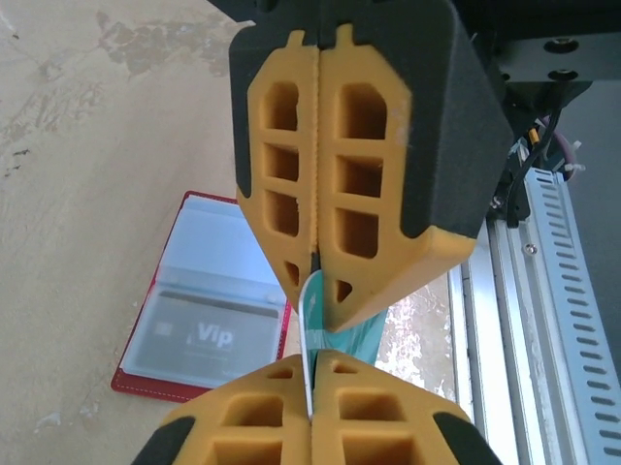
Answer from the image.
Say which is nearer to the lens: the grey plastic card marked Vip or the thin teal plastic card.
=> the thin teal plastic card
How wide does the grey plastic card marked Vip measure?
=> 2.3 inches
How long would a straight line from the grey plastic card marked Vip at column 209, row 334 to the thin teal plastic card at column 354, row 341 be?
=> 6.9 inches
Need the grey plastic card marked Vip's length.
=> 3.5 inches
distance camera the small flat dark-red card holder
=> 11.6 inches
